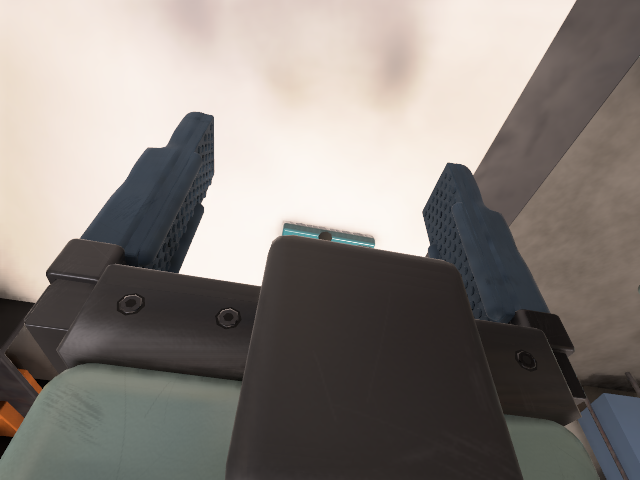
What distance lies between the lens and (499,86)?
0.638ft

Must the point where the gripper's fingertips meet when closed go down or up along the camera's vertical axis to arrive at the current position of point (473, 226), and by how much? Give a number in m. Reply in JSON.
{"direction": "down", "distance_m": 0.026}

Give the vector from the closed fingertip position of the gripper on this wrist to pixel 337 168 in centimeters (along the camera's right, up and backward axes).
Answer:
(0.8, 1.5, -7.9)

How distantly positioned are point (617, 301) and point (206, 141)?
89.17 inches

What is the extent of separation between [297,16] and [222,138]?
0.082 meters

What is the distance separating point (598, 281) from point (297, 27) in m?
2.023

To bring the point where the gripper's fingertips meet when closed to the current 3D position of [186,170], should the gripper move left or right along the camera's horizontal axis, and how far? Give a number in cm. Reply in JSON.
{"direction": "left", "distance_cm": 4.5}

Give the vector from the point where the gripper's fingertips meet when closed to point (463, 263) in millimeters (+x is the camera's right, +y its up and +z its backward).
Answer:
(45, -39, 32)

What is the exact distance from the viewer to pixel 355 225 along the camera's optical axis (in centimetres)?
26.8

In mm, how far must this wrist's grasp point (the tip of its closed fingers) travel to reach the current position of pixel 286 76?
73

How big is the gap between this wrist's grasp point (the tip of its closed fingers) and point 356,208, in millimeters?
105

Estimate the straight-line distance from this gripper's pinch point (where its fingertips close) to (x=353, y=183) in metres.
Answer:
0.089

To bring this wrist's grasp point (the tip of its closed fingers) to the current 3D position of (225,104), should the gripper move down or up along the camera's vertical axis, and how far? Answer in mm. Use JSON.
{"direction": "up", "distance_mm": 46}

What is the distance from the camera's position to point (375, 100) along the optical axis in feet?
0.664

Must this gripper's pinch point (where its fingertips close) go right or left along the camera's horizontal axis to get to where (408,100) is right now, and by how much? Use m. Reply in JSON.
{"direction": "right", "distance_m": 0.046}

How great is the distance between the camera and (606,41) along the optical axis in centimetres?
24.8

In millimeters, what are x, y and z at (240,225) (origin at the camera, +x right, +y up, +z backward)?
(-60, 11, -273)

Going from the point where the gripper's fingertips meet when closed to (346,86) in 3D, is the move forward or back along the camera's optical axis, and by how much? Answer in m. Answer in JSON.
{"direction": "forward", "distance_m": 0.043}

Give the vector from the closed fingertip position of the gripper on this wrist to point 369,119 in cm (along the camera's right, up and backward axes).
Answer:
(2.5, 3.9, -5.5)

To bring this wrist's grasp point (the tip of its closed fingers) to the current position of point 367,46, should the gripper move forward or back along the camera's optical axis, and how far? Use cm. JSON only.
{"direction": "forward", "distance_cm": 2.8}
